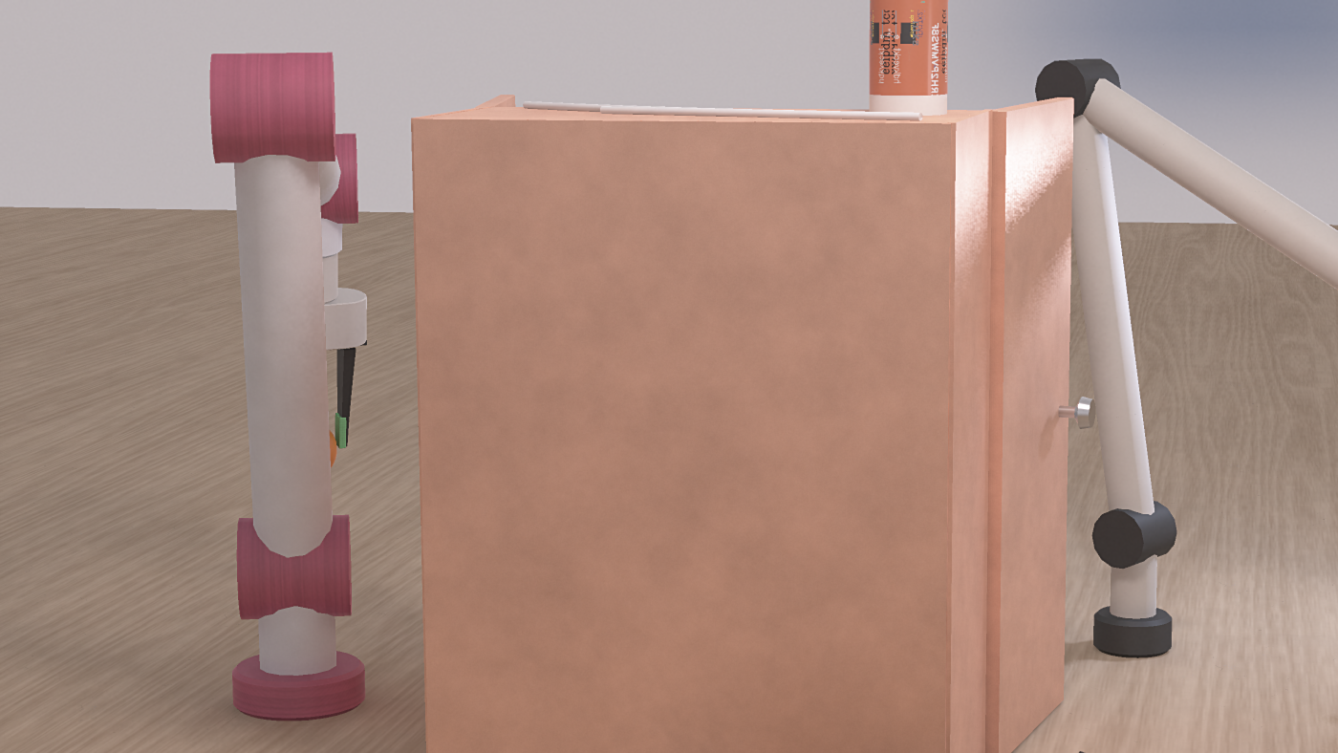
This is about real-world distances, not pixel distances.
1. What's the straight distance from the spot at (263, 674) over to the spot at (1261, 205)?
0.97 meters
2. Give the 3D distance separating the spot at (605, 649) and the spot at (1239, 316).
2.96 meters
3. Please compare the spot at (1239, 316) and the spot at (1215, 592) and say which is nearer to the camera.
The spot at (1215, 592)
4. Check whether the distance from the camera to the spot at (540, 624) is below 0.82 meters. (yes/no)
No
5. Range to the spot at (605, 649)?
1.94 meters
